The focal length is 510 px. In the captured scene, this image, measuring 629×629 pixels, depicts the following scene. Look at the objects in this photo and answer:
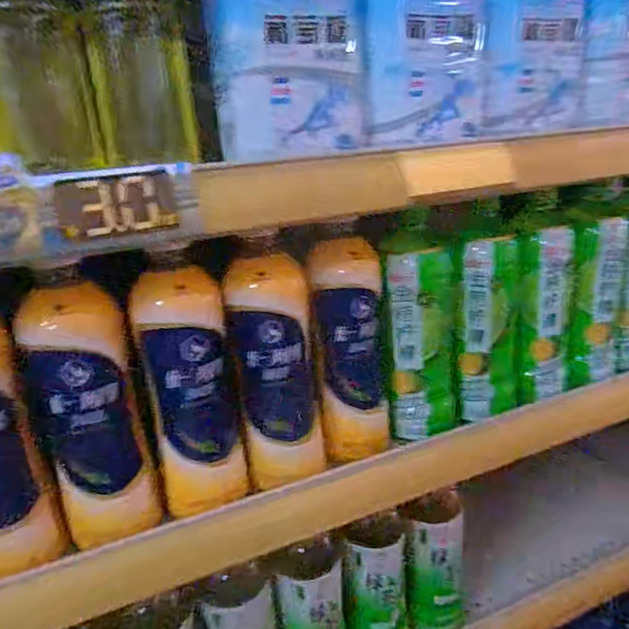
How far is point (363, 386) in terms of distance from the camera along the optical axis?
1.364 ft

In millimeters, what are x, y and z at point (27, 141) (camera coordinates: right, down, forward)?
(-191, -115, 338)

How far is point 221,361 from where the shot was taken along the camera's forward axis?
1.179 feet

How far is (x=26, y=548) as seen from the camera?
331 millimetres

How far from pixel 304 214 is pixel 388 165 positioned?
2.58 inches

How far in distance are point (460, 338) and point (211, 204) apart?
9.94 inches

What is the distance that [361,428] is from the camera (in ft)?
1.395

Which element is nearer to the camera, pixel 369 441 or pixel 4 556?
pixel 4 556

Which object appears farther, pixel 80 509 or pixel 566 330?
pixel 566 330

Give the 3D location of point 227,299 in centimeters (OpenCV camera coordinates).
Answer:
(-6.2, -1.0, 36.0)

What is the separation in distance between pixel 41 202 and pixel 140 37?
15.6 centimetres

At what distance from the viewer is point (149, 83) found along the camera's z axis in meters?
0.357

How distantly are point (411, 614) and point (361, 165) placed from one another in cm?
43.8

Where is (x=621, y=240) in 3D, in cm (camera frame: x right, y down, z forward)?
(28.4, -6.9, 47.0)

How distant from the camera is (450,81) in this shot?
1.175ft

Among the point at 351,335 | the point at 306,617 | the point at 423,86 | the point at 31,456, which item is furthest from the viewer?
the point at 306,617

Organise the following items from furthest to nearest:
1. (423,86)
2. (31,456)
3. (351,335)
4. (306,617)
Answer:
(306,617) > (351,335) > (423,86) > (31,456)

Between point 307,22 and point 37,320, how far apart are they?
24.9 centimetres

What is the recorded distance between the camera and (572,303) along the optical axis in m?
0.472

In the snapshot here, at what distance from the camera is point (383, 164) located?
0.336 metres

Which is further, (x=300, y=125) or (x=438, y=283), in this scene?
(x=438, y=283)

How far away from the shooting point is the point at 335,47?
12.89 inches

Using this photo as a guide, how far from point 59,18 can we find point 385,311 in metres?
0.307
